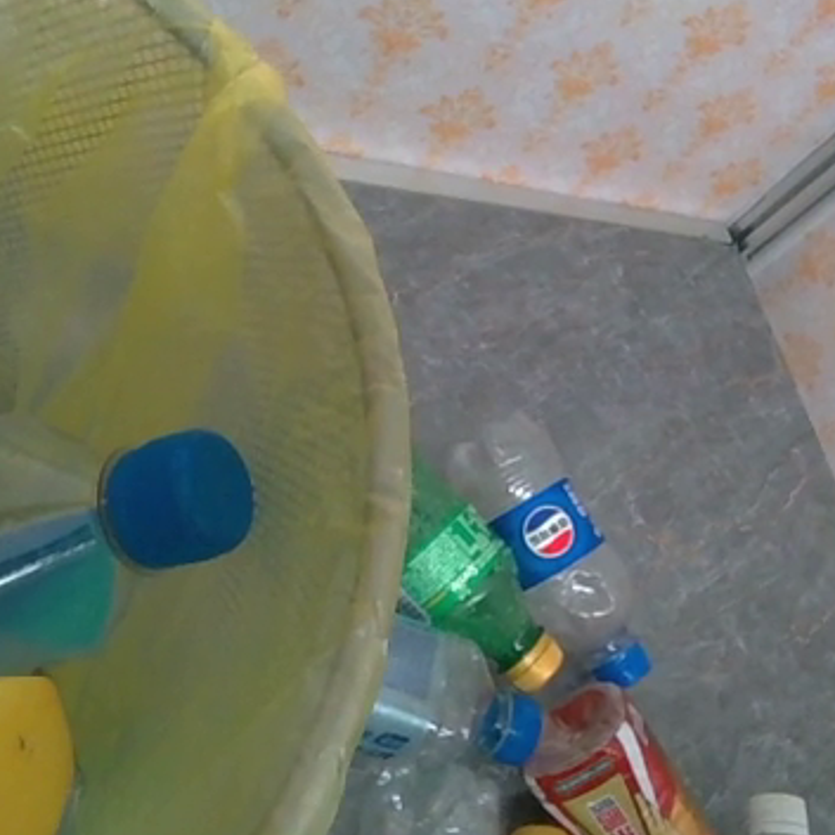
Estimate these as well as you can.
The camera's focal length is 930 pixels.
Q: To get the bin at (46, 195) more centred, should the arm rotate the camera a bit left?
(a) no
(b) yes
A: (b) yes
Q: Would the left arm have the shorter reach to the bin at (46, 195), if arms stood at the photo's left and right edges?
(a) no
(b) yes
A: (b) yes
